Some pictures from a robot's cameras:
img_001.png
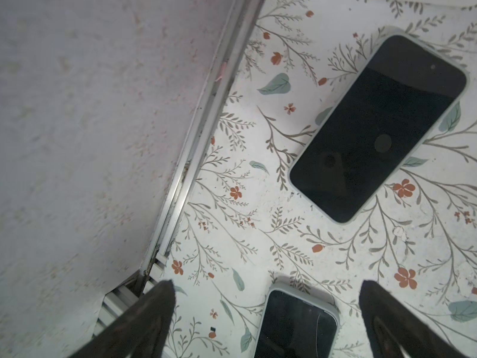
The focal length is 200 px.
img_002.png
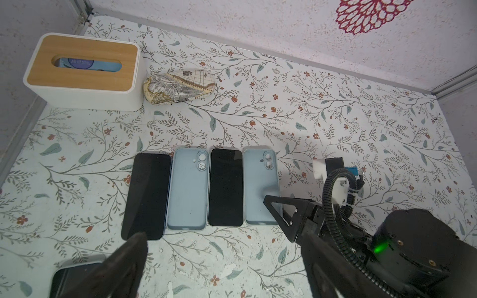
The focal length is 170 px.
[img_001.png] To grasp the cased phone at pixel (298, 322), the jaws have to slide right.
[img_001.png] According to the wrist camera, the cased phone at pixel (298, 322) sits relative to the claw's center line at 0.122 metres down.
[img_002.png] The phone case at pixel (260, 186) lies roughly 0.277 metres from the fingertips.
